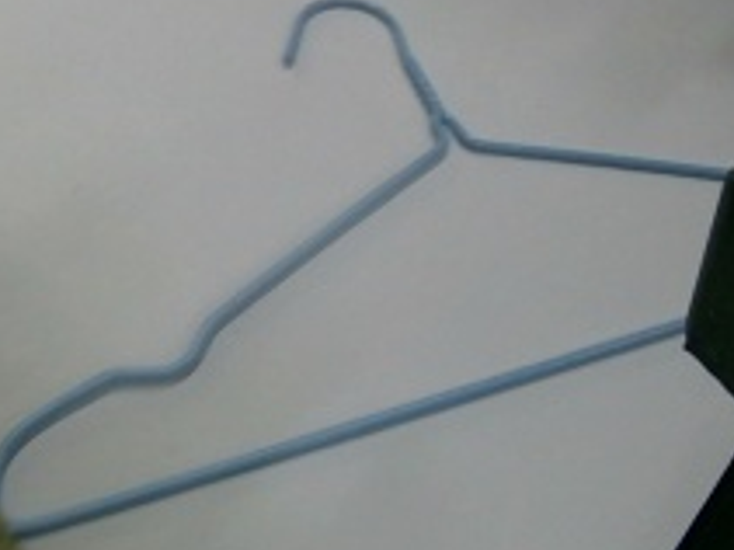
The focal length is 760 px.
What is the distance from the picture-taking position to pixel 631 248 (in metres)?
0.305

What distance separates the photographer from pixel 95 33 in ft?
1.044

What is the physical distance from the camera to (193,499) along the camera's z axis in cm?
22.0

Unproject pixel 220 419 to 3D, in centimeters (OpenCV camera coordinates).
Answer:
(-4.6, 4.6, 23.5)

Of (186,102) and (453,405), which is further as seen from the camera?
(186,102)

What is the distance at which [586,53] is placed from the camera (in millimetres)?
365

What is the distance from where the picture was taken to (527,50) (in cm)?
36.0

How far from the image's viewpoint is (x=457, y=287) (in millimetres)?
280

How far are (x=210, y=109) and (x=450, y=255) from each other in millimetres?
114

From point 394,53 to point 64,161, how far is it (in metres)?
0.154

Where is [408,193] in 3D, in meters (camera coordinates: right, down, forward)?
(0.016, -0.032, 0.300)

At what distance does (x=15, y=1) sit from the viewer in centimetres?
32.1

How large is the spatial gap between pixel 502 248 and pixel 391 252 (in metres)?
0.044

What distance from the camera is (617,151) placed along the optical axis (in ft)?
1.094

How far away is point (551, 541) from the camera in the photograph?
0.772 feet

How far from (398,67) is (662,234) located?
0.131 m

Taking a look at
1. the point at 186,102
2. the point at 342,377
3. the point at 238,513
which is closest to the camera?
the point at 238,513

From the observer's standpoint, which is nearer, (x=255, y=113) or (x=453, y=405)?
(x=453, y=405)

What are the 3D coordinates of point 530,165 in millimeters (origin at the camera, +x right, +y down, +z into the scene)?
(66, -45, 320)

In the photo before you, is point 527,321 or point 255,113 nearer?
point 527,321

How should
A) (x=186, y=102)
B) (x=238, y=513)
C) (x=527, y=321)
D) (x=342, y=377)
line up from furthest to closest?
(x=186, y=102) → (x=527, y=321) → (x=342, y=377) → (x=238, y=513)

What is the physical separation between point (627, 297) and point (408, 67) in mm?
135

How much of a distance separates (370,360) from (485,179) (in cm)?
9.8
